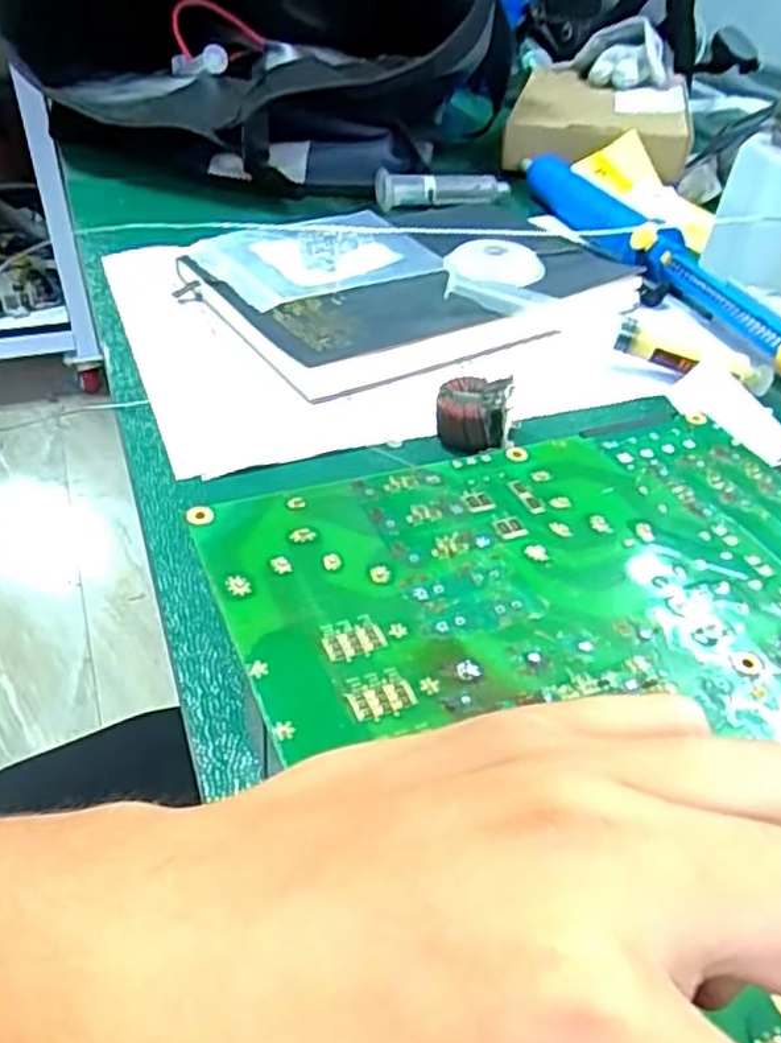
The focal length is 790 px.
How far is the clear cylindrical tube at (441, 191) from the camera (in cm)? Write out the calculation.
Opposite edges: (374, 187), (508, 194)
Real size ≈ 9.0 cm
Apparent size = sqrt((508 - 374)^2 + (194 - 187)^2) = 134 px
Depth = focal length * real size / apparent size = 790 * 9.0 / 134 = 53.1 cm
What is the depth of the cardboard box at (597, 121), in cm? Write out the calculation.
Opposite edges: (506, 119), (692, 135)
Real size ≈ 14.7 cm
Apparent size = sqrt((692 - 506)^2 + (135 - 119)^2) = 187 px
Depth = focal length * real size / apparent size = 790 * 14.7 / 187 = 62.1 cm
